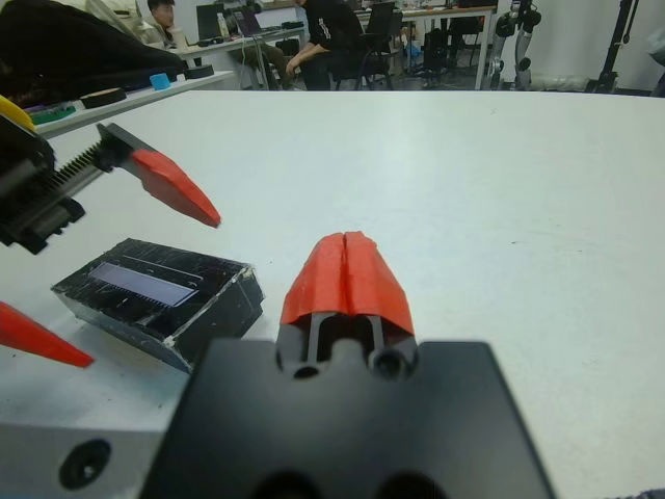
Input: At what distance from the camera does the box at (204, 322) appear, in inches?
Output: Around 5.6 inches.
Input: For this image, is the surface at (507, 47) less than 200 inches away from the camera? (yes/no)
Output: Yes.
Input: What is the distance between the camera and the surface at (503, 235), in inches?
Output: Around 8.4 inches.
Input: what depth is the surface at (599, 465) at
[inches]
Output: Around 4.2 inches.
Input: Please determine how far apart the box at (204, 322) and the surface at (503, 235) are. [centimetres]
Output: Around 19.5 centimetres.
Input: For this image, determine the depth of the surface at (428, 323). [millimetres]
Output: Around 163 millimetres.
